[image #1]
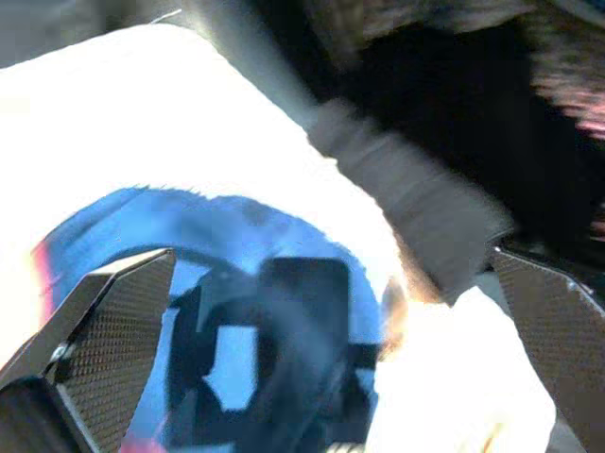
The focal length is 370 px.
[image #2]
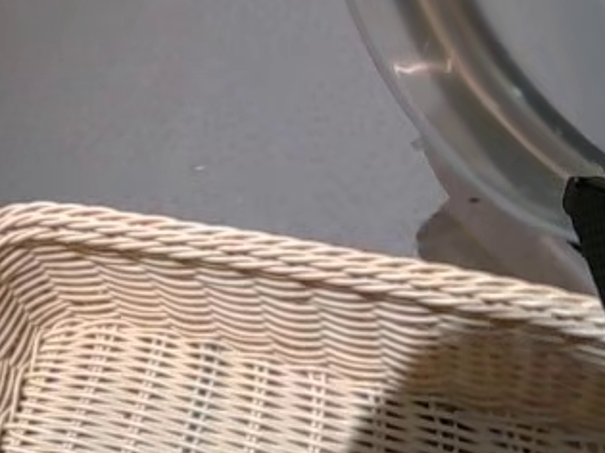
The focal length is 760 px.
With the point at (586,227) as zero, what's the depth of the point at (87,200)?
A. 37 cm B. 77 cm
B.
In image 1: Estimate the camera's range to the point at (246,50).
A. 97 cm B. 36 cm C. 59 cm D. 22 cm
D.
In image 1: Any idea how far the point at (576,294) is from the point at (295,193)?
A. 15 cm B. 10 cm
A.
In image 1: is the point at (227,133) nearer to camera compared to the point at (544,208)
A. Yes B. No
B.
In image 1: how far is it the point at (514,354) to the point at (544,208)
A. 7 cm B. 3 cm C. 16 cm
A.
